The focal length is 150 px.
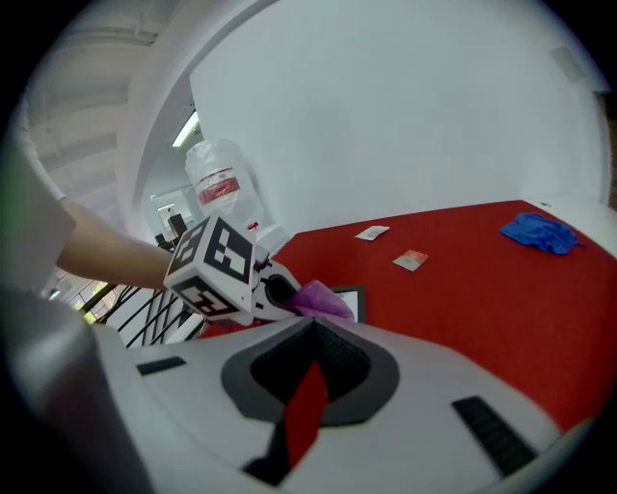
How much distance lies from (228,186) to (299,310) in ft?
1.845

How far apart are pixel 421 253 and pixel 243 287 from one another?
1.296 feet

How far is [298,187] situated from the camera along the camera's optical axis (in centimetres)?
67.6

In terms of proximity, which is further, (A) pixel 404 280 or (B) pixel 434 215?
(B) pixel 434 215

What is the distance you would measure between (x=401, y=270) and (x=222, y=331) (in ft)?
1.470

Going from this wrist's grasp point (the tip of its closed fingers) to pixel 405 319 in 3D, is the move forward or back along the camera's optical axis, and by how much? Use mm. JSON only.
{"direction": "forward", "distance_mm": 89}

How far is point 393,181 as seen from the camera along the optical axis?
518mm

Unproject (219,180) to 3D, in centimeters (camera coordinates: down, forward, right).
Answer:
(-25.9, 50.3, -36.5)

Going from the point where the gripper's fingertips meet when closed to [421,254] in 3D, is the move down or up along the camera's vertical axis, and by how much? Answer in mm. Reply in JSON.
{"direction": "up", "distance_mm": 30}

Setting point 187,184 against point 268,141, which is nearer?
point 268,141

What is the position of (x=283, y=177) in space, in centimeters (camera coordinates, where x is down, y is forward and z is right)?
(-33.8, 67.6, -12.9)

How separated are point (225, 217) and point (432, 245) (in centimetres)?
45.9

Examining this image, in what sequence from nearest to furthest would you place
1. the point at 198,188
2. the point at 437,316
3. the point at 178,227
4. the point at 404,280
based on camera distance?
1. the point at 437,316
2. the point at 404,280
3. the point at 198,188
4. the point at 178,227

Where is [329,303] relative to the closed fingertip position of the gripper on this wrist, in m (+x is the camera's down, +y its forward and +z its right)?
(0.034, 0.100, 0.035)

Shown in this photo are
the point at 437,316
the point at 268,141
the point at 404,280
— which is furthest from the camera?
the point at 268,141

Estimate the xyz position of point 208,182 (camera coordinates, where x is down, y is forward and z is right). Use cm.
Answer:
(-25.2, 49.2, -40.9)

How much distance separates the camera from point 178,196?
10.461 ft

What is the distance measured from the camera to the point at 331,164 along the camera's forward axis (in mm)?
576

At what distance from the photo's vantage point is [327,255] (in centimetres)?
47.9

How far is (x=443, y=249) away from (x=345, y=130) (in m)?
0.548

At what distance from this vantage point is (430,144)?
394mm

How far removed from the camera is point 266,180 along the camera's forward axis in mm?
717

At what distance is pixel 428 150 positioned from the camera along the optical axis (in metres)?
0.408

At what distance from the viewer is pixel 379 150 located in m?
0.484

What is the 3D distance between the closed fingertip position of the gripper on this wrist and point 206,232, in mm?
102

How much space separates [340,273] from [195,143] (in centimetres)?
425.1
